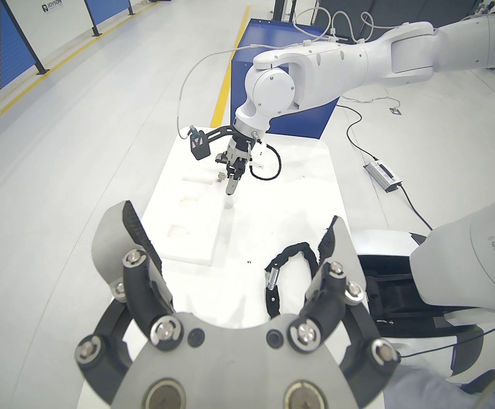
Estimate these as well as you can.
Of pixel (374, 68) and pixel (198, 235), pixel (374, 68) is higher.
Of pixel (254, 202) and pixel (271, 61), pixel (254, 202) is lower.
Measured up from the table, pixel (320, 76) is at 33.3 centimetres.
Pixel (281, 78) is 33.0 centimetres above the table.
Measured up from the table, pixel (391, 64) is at 36.1 centimetres.
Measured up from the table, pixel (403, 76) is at 35.0 centimetres.
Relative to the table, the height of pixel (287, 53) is 35.9 centimetres.
